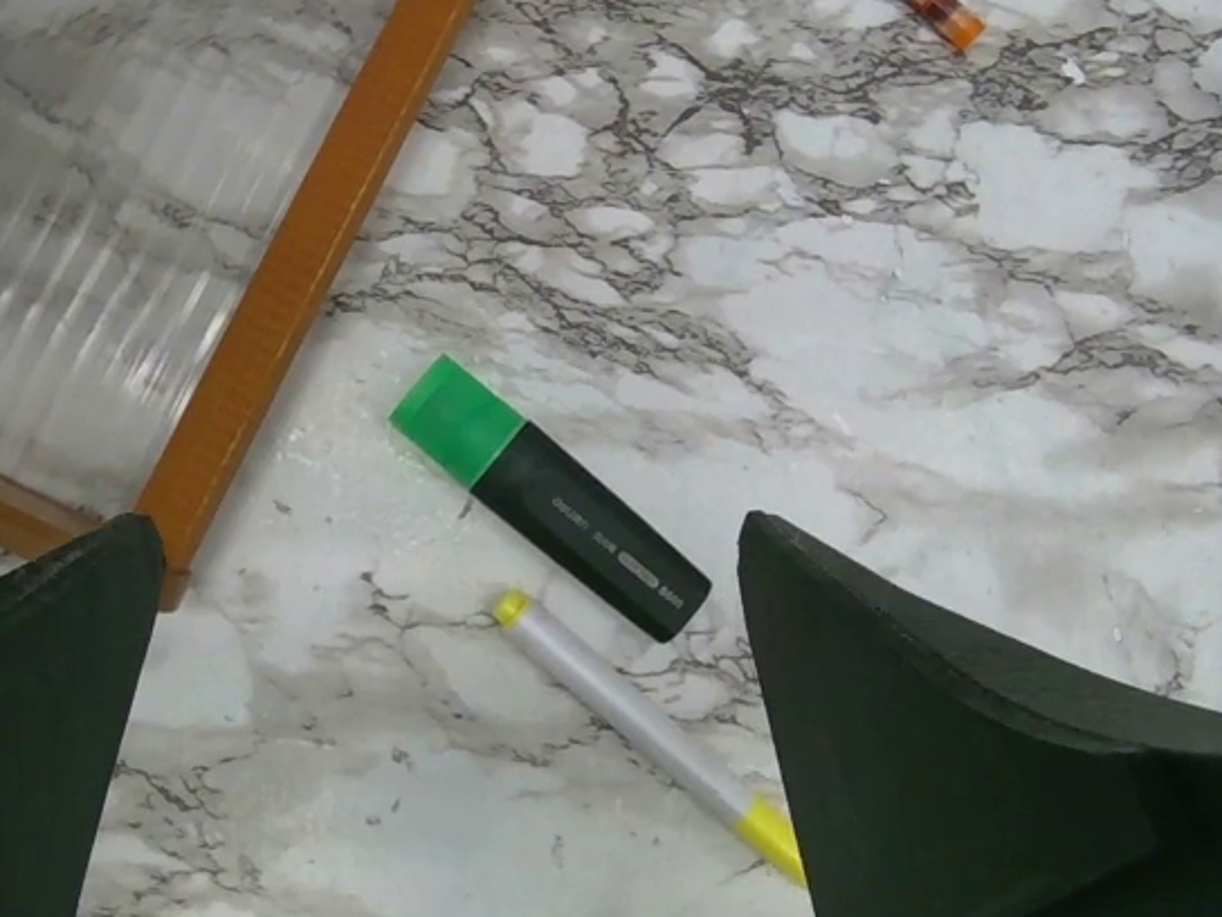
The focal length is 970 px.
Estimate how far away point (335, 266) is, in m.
0.282
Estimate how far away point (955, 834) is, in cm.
8.1
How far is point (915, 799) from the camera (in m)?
0.088
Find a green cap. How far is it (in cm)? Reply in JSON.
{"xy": [454, 419], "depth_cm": 28.1}
